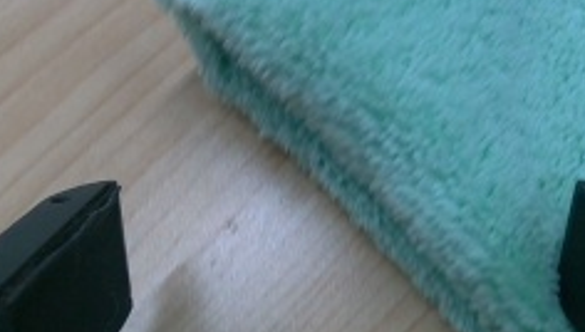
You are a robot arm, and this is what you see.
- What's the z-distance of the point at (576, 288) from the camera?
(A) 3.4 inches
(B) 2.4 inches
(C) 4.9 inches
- A
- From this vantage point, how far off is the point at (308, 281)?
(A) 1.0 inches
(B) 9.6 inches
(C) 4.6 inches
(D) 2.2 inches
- C
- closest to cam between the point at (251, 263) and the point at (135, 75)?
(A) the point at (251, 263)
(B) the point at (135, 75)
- A
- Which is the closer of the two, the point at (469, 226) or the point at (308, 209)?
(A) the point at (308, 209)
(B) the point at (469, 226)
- B
